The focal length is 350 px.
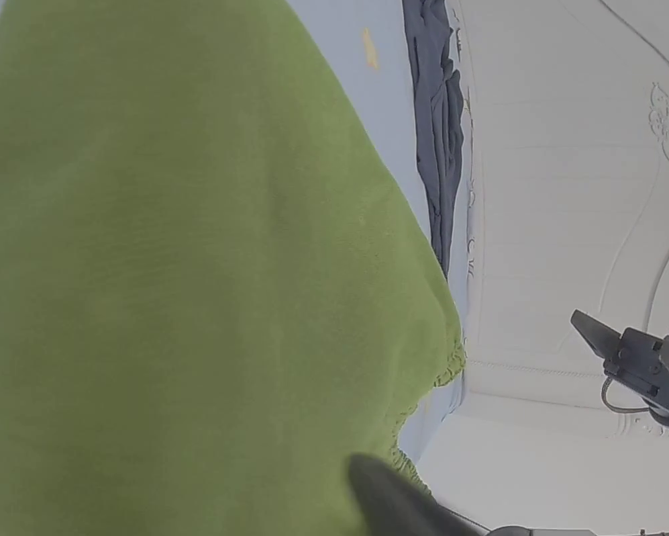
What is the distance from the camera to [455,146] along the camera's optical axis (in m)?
0.62

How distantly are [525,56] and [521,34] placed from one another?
0.249 ft

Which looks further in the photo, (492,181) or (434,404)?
(492,181)

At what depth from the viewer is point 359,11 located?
0.810 feet

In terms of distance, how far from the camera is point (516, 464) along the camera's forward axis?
754 mm

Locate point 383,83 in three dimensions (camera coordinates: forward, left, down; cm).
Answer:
(28.9, -4.8, -15.9)

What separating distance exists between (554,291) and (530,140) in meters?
0.38

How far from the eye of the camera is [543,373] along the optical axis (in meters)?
0.77

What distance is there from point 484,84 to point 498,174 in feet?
0.92

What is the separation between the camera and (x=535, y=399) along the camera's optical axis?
76.7 cm

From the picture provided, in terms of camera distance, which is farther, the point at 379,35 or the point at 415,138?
the point at 415,138

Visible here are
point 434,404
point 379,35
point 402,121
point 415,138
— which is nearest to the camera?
point 379,35

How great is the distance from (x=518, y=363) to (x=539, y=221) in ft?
1.11

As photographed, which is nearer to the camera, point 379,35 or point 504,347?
point 379,35

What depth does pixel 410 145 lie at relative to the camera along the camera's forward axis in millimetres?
367

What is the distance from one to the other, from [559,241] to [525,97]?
390mm

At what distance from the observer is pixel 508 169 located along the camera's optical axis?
866mm

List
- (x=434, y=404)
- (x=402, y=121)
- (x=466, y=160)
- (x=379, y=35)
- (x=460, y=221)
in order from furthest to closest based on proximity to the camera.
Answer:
(x=466, y=160), (x=460, y=221), (x=434, y=404), (x=402, y=121), (x=379, y=35)

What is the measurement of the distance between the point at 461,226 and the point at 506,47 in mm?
605

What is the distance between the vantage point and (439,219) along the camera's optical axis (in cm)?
43.8

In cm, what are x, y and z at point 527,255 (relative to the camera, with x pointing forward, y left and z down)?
(82.5, -47.1, -3.4)

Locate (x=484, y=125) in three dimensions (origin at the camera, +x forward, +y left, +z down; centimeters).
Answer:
(91.5, -41.9, -38.2)

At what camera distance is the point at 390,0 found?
0.34 m
